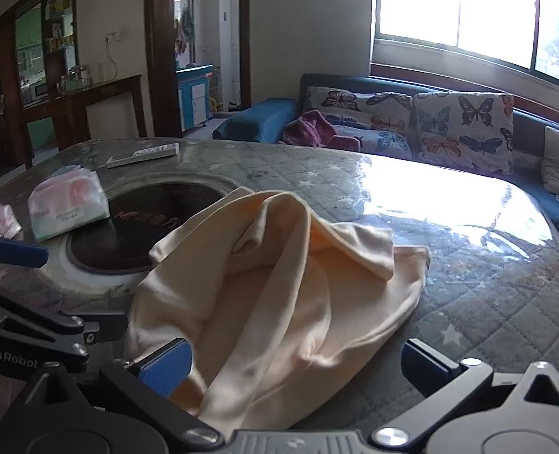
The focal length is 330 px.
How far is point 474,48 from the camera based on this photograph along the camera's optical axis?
2.030m

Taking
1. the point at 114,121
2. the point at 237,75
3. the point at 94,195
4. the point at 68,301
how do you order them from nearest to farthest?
the point at 68,301, the point at 94,195, the point at 114,121, the point at 237,75

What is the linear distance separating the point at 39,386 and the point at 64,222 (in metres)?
0.410

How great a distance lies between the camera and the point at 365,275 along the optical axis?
297 mm

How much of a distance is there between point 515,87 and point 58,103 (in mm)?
3351

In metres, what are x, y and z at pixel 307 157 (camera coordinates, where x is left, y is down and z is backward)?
(-0.052, -0.132, -0.603)

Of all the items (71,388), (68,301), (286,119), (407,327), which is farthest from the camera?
(286,119)

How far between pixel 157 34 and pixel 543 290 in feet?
8.884

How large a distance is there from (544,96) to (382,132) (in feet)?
5.703

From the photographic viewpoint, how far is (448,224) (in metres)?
0.395

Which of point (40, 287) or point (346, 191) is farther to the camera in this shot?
point (346, 191)

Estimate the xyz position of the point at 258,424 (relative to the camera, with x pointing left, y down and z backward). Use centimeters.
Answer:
(1.4, 12.0, -17.2)

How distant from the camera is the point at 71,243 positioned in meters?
0.385

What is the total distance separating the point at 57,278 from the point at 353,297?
0.334 metres

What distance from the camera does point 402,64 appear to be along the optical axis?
2207 millimetres

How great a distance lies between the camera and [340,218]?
40.6cm

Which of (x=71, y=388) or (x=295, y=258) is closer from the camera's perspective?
(x=71, y=388)

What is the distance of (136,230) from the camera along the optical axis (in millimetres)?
404

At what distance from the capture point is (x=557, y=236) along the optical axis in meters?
0.374

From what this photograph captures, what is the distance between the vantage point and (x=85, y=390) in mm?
72

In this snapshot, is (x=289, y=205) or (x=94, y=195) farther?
(x=94, y=195)

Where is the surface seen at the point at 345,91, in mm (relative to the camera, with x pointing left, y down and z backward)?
(-367, -792, -1741)

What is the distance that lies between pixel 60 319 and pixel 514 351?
32.8 centimetres
